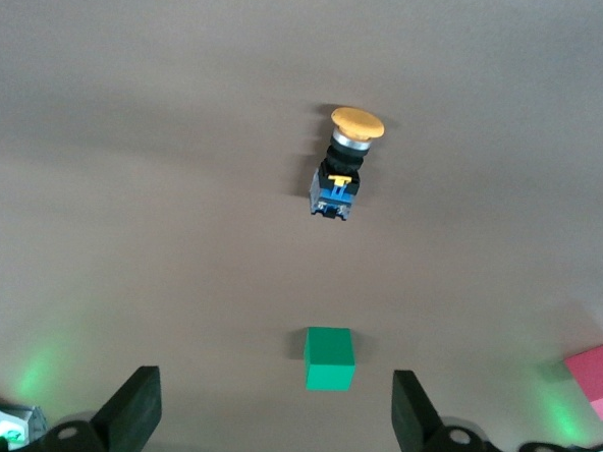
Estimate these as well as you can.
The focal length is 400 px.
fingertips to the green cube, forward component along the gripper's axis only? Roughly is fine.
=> 254 mm
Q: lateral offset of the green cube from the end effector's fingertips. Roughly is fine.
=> 40 mm right
